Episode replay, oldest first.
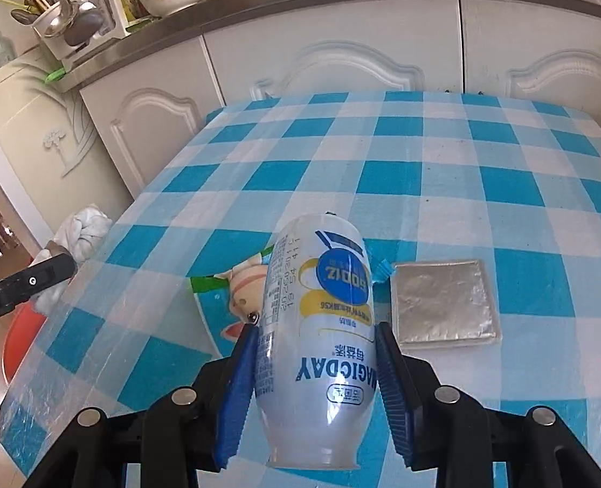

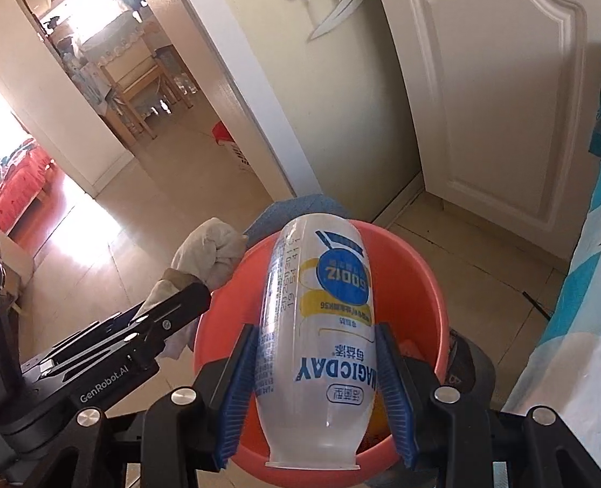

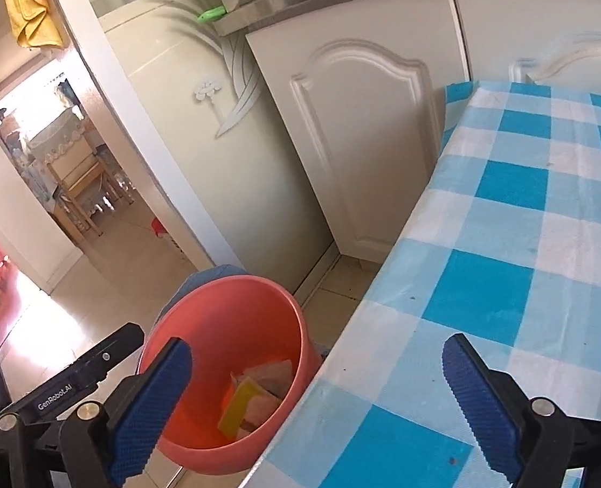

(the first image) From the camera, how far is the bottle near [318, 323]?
9.6 centimeters from the camera.
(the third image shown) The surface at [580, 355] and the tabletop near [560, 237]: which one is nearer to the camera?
Closer: the surface at [580, 355]
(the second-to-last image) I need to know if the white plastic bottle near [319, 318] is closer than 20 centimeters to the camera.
Yes
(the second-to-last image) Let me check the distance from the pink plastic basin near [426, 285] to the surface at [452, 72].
Somewhere around 41.8 centimeters.
